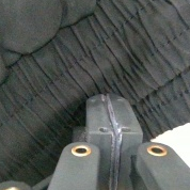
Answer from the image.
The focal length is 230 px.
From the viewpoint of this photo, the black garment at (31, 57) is 105 millimeters away.
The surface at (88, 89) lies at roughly 103 millimeters from the camera.
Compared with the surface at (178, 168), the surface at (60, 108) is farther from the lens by 39 millimeters.
